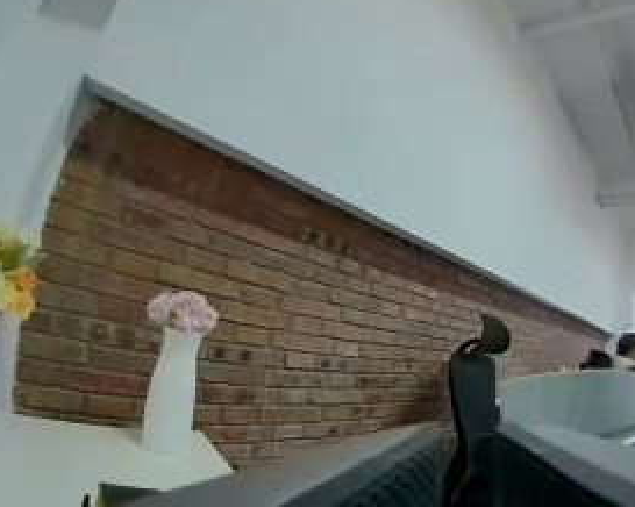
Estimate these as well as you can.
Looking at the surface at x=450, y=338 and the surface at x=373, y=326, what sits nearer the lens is the surface at x=373, y=326.
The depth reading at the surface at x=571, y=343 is two hundred sixty-one centimetres.
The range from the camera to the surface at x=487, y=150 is one hundred fifty-six centimetres.
